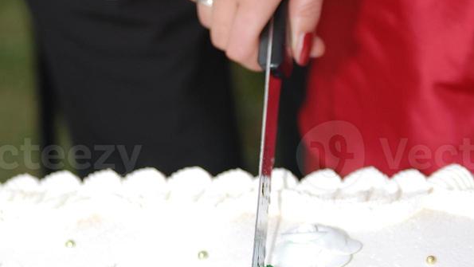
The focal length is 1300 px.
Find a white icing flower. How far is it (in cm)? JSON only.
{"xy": [314, 249], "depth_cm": 62.4}
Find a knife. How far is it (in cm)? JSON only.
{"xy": [270, 122], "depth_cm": 62.5}
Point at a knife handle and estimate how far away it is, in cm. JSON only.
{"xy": [277, 42], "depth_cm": 65.2}
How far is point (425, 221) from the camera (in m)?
0.657
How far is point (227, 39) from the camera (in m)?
0.677
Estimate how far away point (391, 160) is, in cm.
78.2
